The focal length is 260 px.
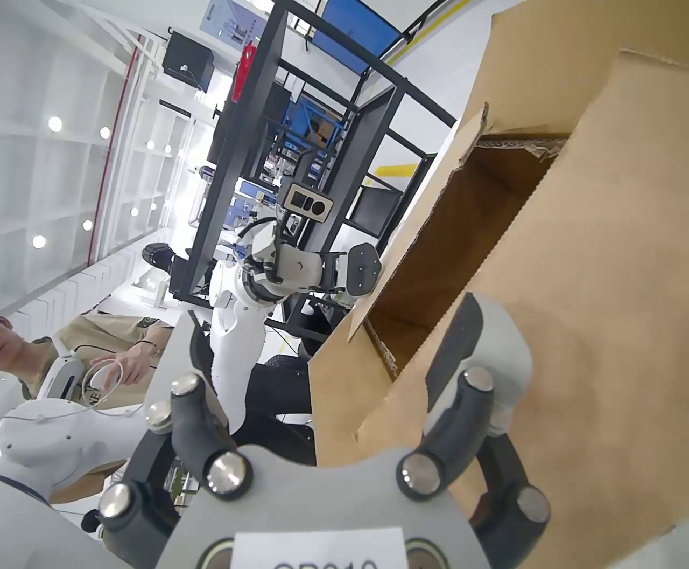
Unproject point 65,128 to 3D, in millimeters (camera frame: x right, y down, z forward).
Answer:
(-3631, -2148, 3162)

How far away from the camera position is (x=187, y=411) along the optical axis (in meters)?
0.070

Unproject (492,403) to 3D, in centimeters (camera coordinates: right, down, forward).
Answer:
(4.2, 3.2, 6.9)

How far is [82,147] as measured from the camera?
3524 millimetres

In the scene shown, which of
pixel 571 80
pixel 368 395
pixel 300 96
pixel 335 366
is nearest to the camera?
pixel 571 80

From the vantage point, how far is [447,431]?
0.064 m

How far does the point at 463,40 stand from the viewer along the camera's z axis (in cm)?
170.1

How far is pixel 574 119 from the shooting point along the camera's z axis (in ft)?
0.525

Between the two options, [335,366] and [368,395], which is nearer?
[368,395]

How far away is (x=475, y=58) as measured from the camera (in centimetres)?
151.6

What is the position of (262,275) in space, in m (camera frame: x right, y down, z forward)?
(-0.082, -0.011, 0.287)

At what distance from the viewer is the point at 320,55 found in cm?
314.9

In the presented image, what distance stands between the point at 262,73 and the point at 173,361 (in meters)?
0.747

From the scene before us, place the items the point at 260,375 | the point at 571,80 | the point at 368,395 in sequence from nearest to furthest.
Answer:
the point at 571,80, the point at 368,395, the point at 260,375

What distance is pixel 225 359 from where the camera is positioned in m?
0.428

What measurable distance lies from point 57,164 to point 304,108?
11.288 feet

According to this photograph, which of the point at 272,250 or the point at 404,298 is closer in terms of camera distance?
the point at 272,250

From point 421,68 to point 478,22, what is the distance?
56.7 cm

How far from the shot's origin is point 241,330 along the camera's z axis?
1.352 feet

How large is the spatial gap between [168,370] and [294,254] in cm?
21.8

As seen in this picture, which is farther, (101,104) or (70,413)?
(101,104)

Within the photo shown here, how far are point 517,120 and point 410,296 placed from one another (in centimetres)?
21.9

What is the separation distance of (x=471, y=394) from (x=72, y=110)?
5301mm
